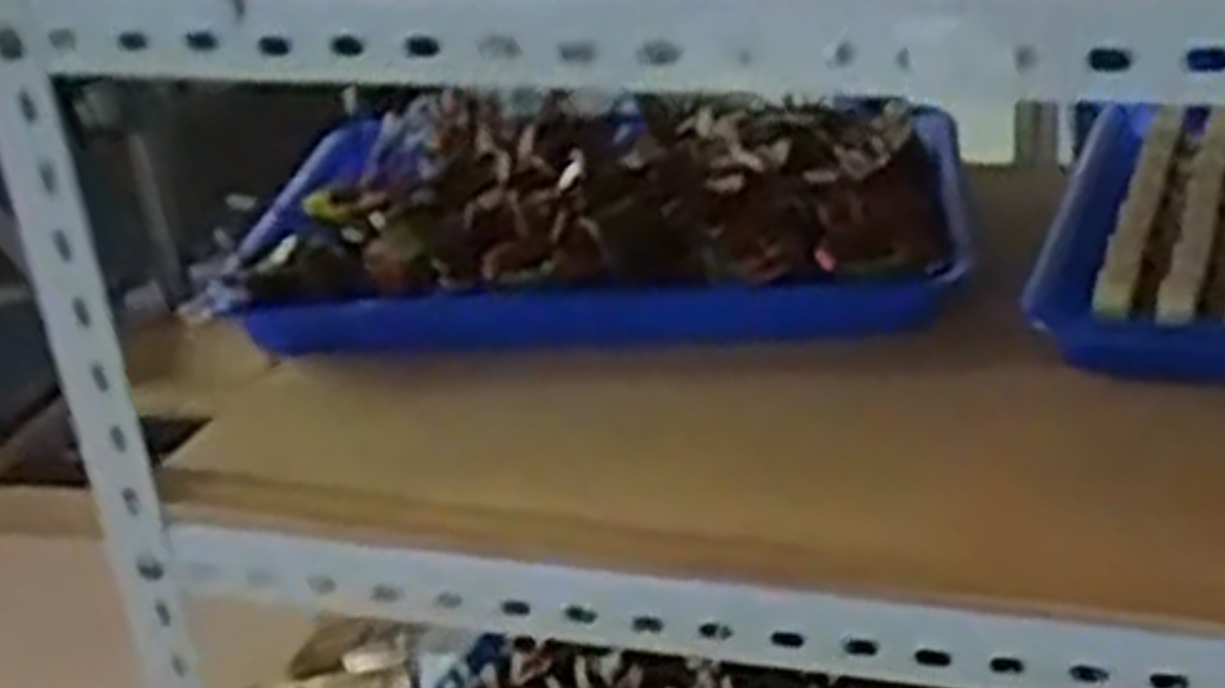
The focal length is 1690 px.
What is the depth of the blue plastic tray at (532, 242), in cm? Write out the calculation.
Opposite edges: (206, 287), (971, 262)
Physical span ≈ 34.8 cm
Apparent span = √((971 - 206)² + (287 - 262)²) = 765 px
Depth = focal length · physical span / apparent span = 1690 · 34.8 / 765 = 76.9 cm
